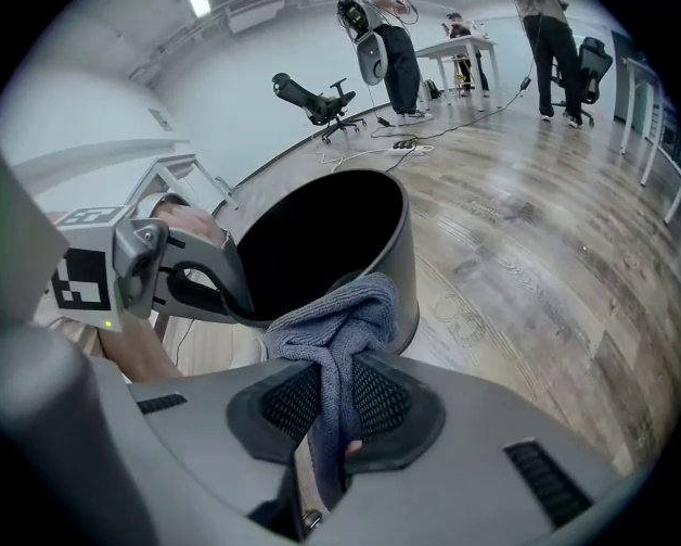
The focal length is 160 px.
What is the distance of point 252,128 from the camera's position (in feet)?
7.24

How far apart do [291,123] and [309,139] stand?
49.4 centimetres

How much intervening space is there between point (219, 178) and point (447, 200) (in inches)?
149.03

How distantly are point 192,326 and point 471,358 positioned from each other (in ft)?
3.33

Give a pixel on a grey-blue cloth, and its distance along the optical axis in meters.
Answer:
(338, 320), 0.101 meters

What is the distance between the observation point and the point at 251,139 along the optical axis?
2.33 metres

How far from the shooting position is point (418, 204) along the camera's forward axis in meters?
0.48

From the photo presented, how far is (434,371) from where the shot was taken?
0.06 m

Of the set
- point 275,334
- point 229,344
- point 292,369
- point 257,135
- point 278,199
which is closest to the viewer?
point 292,369

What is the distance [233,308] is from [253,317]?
1.06 inches

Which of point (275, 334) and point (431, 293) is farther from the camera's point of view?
point (431, 293)

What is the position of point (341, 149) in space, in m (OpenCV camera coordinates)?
(0.007, -1.115, 1.270)

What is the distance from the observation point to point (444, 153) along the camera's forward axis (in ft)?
2.01

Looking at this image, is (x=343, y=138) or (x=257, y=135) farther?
(x=257, y=135)

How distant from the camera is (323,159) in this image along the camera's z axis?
1278 mm

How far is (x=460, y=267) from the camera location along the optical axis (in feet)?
1.02

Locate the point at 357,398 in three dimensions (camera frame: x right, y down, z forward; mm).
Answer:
(11, 80, 89)

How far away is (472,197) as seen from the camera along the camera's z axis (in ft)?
1.32
